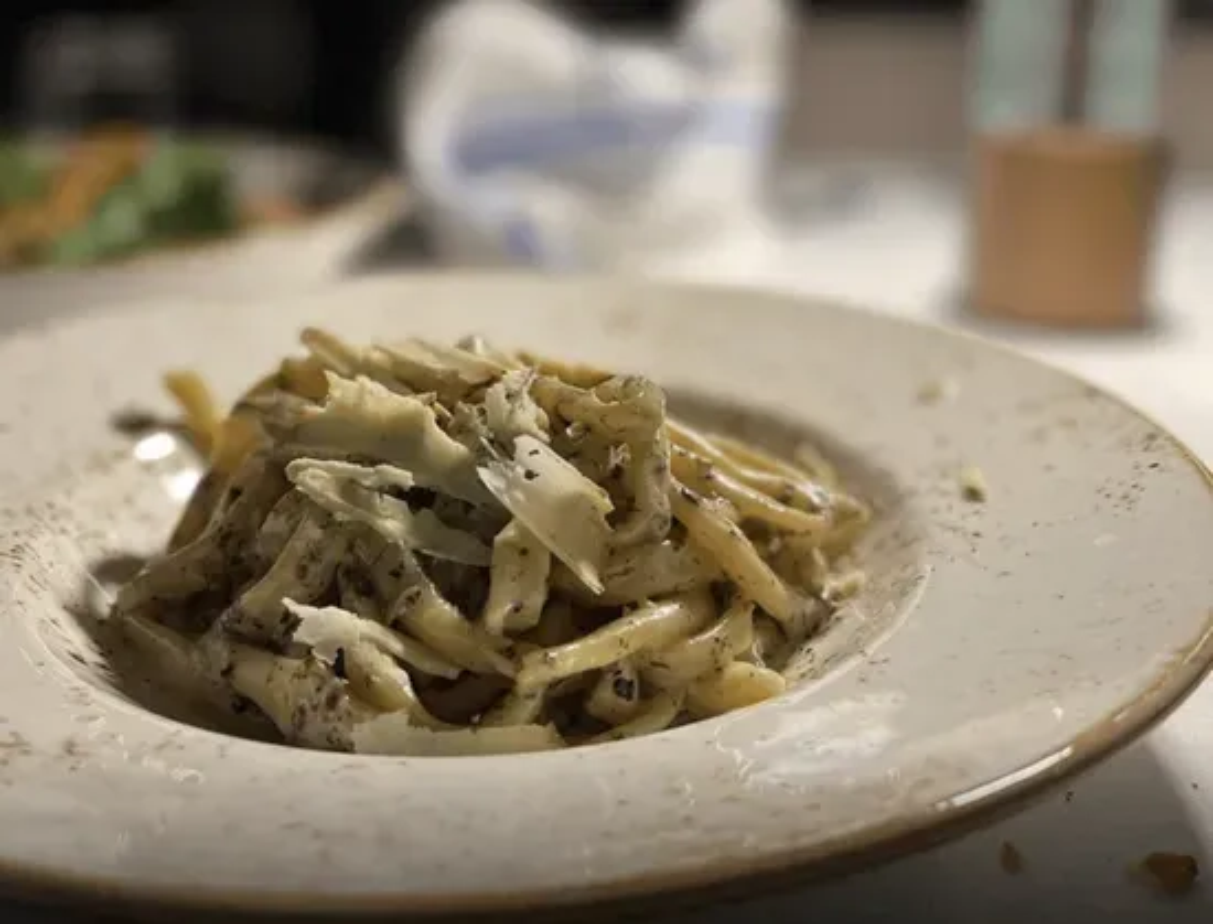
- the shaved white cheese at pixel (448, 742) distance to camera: 36 cm
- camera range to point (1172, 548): 37 cm
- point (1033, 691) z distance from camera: 34 cm
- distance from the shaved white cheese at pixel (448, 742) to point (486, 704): 3 cm
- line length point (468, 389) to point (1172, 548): 12 cm
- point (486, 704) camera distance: 38 cm
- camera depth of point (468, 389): 41 cm
